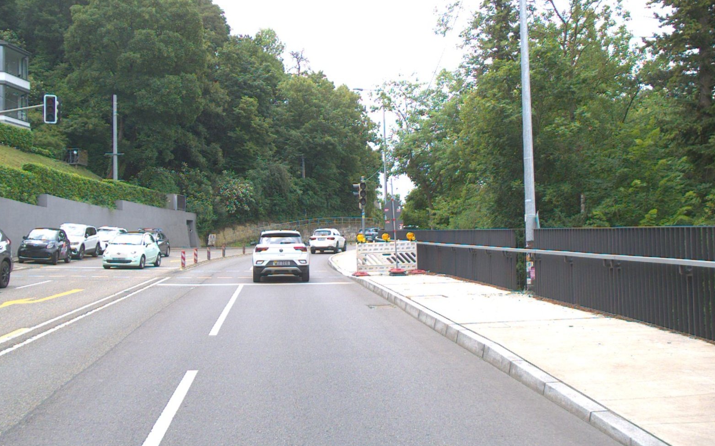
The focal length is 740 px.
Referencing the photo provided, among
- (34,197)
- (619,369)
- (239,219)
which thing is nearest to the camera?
(619,369)

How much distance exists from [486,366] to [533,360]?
0.71m

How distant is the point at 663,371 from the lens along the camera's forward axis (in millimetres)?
7301

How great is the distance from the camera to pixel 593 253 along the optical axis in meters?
12.0

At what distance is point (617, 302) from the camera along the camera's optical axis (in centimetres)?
1151

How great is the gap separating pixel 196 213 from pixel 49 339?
52.7 metres

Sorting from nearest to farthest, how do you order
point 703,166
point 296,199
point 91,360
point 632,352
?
point 632,352, point 91,360, point 703,166, point 296,199

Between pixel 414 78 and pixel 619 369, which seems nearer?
pixel 619 369

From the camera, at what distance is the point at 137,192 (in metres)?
54.1

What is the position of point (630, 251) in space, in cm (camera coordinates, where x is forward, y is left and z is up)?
(1115, -408, -42)

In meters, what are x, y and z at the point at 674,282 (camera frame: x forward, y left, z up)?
(9.93, -4.21, -0.76)

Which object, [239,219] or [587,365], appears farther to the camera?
[239,219]

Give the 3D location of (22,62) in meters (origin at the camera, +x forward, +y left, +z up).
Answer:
(59.70, 27.44, 12.54)

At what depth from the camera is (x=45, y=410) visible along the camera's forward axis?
251 inches

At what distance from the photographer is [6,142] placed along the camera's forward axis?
51384 millimetres

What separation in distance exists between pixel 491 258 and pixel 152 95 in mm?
45771

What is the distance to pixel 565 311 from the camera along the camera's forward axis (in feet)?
39.5

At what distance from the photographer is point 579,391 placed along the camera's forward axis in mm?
6668

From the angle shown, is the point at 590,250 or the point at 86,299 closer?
the point at 590,250

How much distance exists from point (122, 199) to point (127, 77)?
12359 millimetres

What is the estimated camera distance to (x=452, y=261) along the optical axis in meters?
22.1

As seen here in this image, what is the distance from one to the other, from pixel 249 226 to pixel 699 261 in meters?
63.8

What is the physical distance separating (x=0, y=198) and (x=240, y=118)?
43.2 meters
